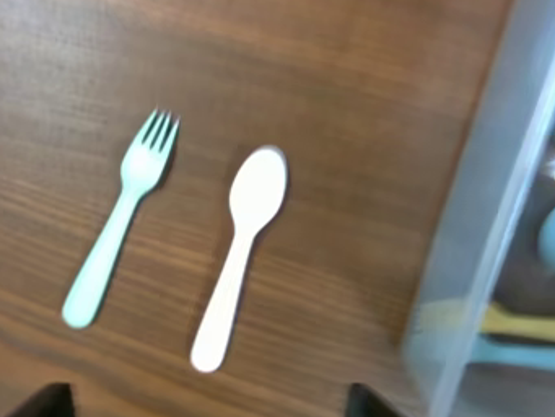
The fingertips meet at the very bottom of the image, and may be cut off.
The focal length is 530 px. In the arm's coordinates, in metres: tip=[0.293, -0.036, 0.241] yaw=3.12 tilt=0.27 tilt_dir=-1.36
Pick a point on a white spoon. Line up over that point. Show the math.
White spoon: pixel (261, 181)
Going straight down, the gripper lands at: (237, 200)
Error right in the picture: about 0.015 m
Error up in the picture: about 0.012 m
Picture right, in the arm's axes = (cos(yaw), sin(yaw)) = (cos(3.12), sin(3.12)) = (-1.000, 0.022)
Picture up, in the arm's axes = (-sin(yaw), cos(yaw)) = (-0.022, -1.000)
Move = error right * picture right + error up * picture up = 0.015 * (-1.000, 0.022) + 0.012 * (-0.022, -1.000) = (-0.015, -0.012) m
New position = tip + move = (0.293, -0.036) + (-0.015, -0.012) = (0.278, -0.048) m
Distance to move = sqrt((-0.015)^2 + (-0.012)^2) = 0.019 m
Lined up before moving (within 0.02 m)? 0.019 < 0.02, so yes
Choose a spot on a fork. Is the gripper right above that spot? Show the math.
Fork: pixel (148, 152)
Going straight down, the gripper lands at: (237, 200)
Error right in the picture: about -0.057 m
Error up in the picture: about 0.031 m
Picture right, in the arm's axes = (cos(yaw), sin(yaw)) = (cos(3.12), sin(3.12)) = (-1.000, 0.022)
Picture up, in the arm's axes = (-sin(yaw), cos(yaw)) = (-0.022, -1.000)
Move = error right * picture right + error up * picture up = -0.057 * (-1.000, 0.022) + 0.031 * (-0.022, -1.000) = (0.056, -0.032) m
New position = tip + move = (0.293, -0.036) + (0.056, -0.032) = (0.349, -0.068) m
Distance to move = sqrt(0.056^2 + (-0.032)^2) = 0.064 m
Lined up (within 0.02 m)? 0.064 >= 0.02, so no
